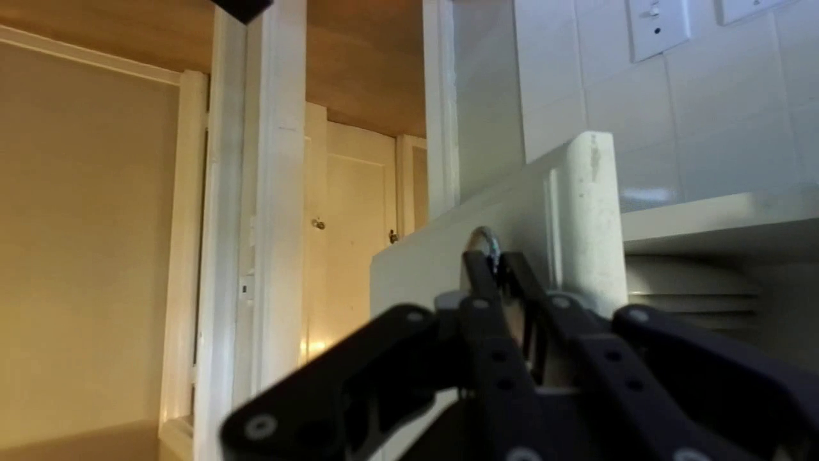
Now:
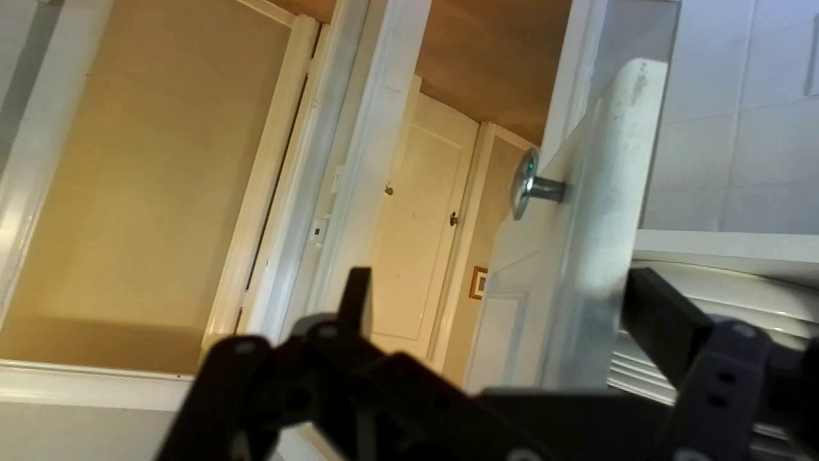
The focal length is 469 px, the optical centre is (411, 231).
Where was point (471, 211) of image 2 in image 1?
[408, 224]
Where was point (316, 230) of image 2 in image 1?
[243, 288]
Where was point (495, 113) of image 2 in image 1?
[407, 125]
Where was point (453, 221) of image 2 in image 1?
[393, 239]
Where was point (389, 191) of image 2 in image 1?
[320, 225]
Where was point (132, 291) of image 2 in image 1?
[67, 399]
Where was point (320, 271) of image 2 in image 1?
[256, 328]
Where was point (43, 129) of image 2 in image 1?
out of view
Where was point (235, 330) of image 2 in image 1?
[192, 410]
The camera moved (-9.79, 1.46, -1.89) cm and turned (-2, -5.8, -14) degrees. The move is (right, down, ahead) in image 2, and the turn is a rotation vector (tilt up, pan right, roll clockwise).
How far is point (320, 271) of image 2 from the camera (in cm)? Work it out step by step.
In image 1: (256, 328)
Lens distortion: small
Corrected for the turn = (256, 328) rotated by (2, 5.8, 14) degrees = (291, 275)
Parallax in x = 291 - 320 = -29 px
Pixels from centre = 291 - 411 = -120 px
Depth = (focal length * move right - pixels from centre * move ahead) / parallax = (469 * (-9.79) - (-120) * (-1.89)) / (-29) = (-4591.51 - 226.8) / (-29) = -4818.31 / (-29) = 166.1 cm
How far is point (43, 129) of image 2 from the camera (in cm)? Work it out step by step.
In image 1: out of view, so can't triangulate
Estimated depth ≈ 142.5 cm
